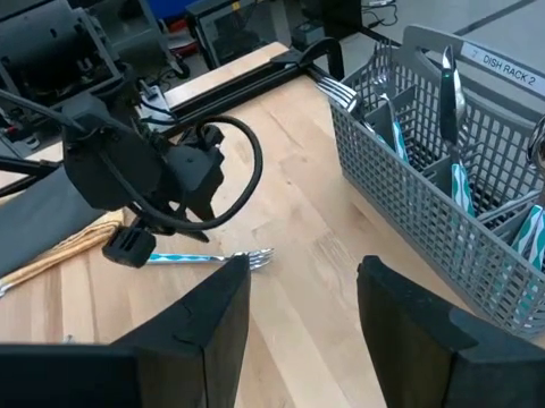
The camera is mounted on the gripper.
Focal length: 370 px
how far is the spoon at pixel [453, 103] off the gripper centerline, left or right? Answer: 6.5 in right
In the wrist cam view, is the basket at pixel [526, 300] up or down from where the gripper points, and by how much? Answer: 4.5 in down
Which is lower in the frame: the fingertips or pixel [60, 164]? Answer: the fingertips
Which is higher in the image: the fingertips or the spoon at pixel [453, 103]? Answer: the spoon at pixel [453, 103]
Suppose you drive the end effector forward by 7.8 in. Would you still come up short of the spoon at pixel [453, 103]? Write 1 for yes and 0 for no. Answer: 1
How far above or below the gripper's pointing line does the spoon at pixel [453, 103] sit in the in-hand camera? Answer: 1.0 in up
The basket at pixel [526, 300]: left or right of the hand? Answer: right
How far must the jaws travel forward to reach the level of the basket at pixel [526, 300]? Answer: around 5.7 in
